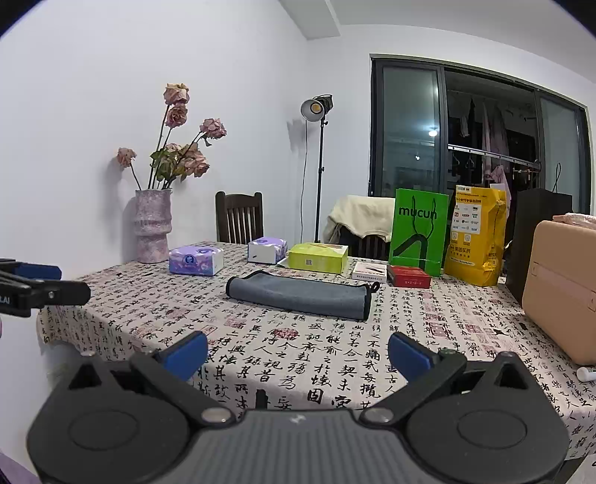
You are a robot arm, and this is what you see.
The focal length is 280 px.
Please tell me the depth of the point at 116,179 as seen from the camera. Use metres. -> approximately 0.709 m
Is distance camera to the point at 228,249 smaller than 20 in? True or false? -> false
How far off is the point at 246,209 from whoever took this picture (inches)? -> approximately 58.9 in
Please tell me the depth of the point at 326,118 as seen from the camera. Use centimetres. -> approximately 209.4 cm
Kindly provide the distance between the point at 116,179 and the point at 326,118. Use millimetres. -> approximately 1887 mm
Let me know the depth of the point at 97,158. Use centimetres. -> approximately 62.2 cm
